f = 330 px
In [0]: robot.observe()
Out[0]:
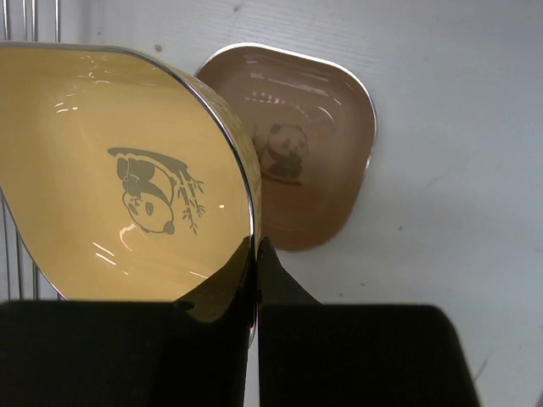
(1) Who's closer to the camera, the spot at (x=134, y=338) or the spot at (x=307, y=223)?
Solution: the spot at (x=134, y=338)
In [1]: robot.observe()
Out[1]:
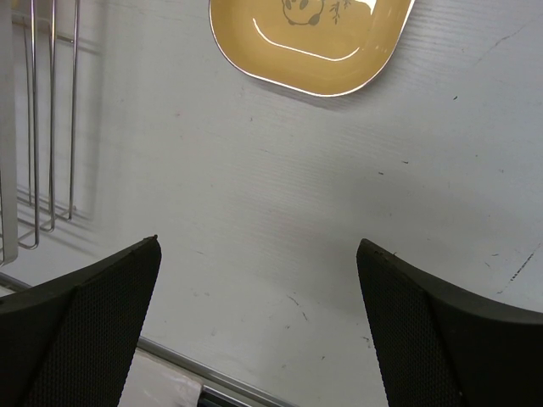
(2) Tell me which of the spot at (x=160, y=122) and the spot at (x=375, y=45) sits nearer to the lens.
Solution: the spot at (x=375, y=45)
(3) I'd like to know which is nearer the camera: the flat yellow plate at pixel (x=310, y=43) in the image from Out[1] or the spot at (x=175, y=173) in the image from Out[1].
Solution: the flat yellow plate at pixel (x=310, y=43) in the image from Out[1]
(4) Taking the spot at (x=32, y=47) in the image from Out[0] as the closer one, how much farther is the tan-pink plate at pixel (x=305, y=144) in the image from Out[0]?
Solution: 5.1 inches
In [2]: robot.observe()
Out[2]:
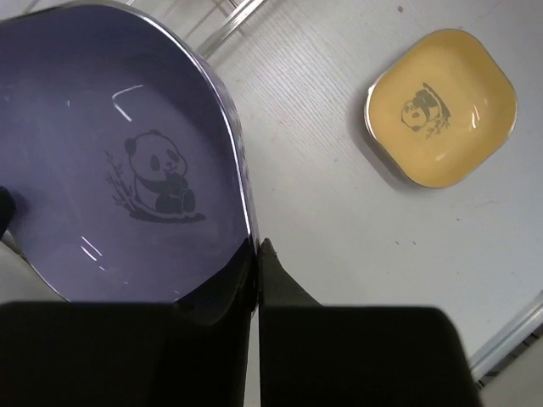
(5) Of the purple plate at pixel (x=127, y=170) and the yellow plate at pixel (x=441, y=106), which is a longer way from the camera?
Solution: the yellow plate
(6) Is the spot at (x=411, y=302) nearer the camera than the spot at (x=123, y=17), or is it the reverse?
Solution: the spot at (x=123, y=17)
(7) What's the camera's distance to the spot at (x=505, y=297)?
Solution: 16.9 inches
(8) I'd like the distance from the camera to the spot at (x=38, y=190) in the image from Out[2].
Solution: 7.0 inches
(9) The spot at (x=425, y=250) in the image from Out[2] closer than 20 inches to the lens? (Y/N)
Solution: Y
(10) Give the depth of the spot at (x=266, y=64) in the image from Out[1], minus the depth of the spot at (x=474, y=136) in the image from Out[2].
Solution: -4.1 inches
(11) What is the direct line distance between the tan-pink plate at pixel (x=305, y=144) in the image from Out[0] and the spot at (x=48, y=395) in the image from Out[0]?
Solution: 10.2 inches
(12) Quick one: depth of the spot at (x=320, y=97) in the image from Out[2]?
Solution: 14.8 inches
